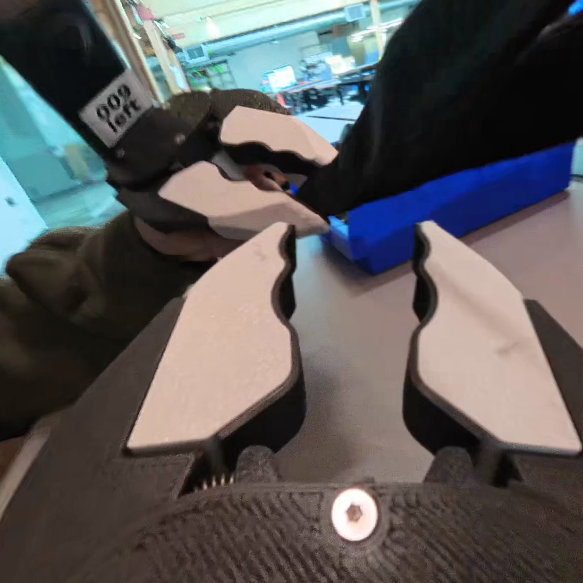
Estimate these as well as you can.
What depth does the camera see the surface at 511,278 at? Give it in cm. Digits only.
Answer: 28.9
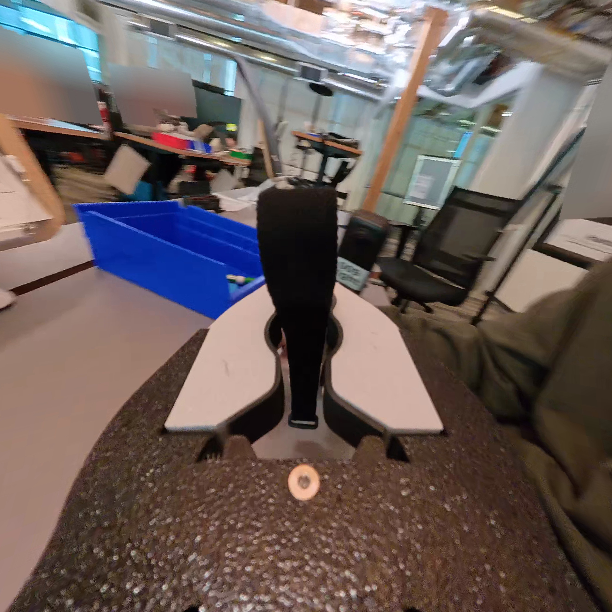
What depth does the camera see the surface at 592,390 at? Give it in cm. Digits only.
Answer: 26.9
